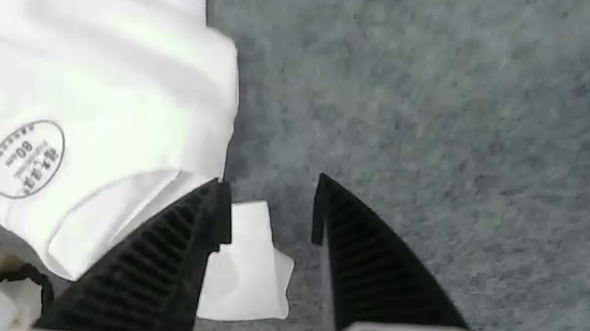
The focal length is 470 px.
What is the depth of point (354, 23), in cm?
16.9
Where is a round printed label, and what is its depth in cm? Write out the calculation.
Pixel: (26, 160)
Edges: (6, 137), (49, 180)
Size in the image = sqrt((49 - 6)^2 + (180 - 137)^2) = 61 px
Actual size ≈ 2.6 cm
Depth = focal length * actual size / size in the image = 470 * 2.6 / 61 = 20.0 cm
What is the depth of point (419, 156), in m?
0.19
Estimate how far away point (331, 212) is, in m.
0.12
